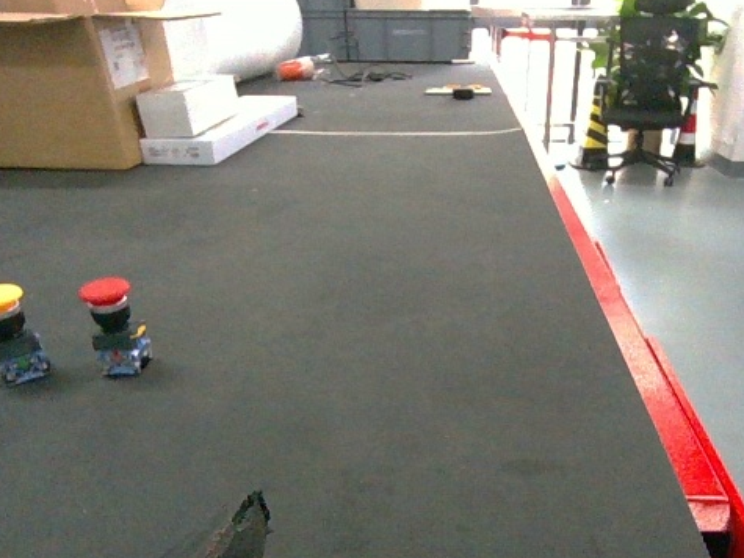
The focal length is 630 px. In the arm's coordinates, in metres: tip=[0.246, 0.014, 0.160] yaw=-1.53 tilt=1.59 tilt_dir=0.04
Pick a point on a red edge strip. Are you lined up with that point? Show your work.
Red edge strip: at (650, 403)
Spot straight below the gripper: below the picture
Gap right in the picture: about 0.145 m
Gap up in the picture: about 0.363 m
Picture right, in the arm's axes = (cos(yaw), sin(yaw)) = (cos(-1.53), sin(-1.53)) = (0.041, -0.999)
Picture up, in the arm's axes = (-sin(yaw), cos(yaw)) = (0.999, 0.041)
Move = gap right * picture right + gap up * picture up = 0.145 * (0.041, -0.999) + 0.363 * (0.999, 0.041) = (0.369, -0.130) m
Target = tip + move = (0.246, 0.014) + (0.369, -0.130) = (0.615, -0.116) m
Length of the move = sqrt(0.369^2 + (-0.130)^2) = 0.391 m
Lined up (within 0.02 m)? 0.391 >= 0.02, so no
